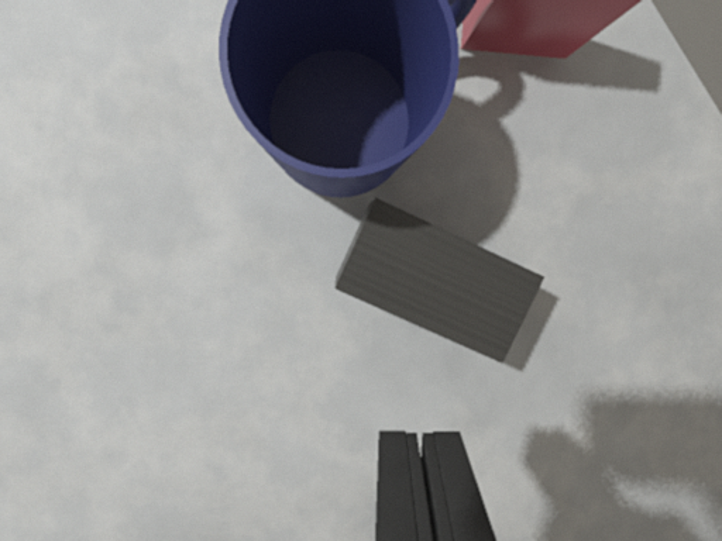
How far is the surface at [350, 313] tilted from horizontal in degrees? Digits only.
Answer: 0
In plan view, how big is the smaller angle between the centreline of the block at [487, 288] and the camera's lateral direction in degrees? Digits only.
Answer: 25
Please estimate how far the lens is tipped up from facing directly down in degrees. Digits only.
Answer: 6
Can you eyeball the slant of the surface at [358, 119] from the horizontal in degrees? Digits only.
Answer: 0
